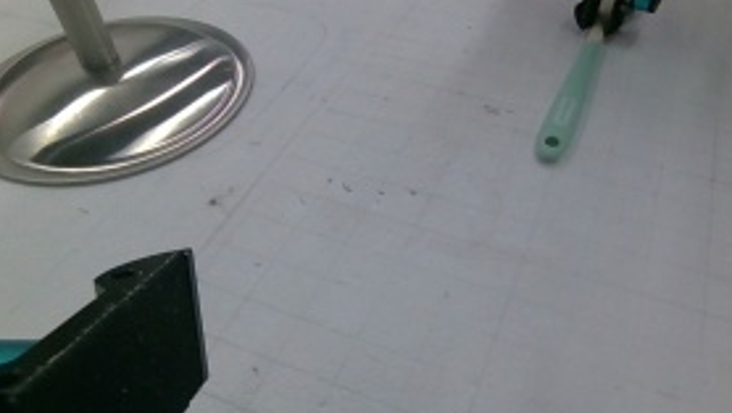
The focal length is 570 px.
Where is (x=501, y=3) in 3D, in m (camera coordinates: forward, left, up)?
(0.375, -0.089, 0.132)

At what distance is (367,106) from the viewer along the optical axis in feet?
1.00

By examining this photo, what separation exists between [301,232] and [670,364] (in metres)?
0.15

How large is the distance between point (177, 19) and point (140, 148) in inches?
4.84

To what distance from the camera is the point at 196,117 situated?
298 millimetres

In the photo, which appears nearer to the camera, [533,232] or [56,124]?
[533,232]

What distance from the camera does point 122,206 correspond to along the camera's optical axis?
0.26 m

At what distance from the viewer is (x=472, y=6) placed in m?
0.37

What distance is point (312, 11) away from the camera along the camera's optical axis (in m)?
0.38

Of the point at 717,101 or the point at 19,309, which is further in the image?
the point at 717,101

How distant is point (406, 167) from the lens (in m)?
0.27

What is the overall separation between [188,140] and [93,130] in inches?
1.80

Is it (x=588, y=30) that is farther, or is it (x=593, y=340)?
(x=588, y=30)

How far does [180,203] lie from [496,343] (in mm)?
151

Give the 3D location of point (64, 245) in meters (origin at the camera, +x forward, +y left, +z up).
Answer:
(0.249, 0.125, -0.017)

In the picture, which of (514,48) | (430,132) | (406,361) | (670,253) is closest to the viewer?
(406,361)

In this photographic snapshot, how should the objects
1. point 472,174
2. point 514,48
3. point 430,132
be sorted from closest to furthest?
point 472,174 < point 430,132 < point 514,48

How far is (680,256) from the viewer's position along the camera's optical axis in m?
0.22

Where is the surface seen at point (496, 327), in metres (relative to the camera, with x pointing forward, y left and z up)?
(0.207, -0.049, -0.045)

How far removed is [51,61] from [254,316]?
0.691 ft

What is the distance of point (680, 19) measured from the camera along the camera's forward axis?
353 mm

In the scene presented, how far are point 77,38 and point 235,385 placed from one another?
0.648 feet

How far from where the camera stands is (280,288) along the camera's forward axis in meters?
0.23
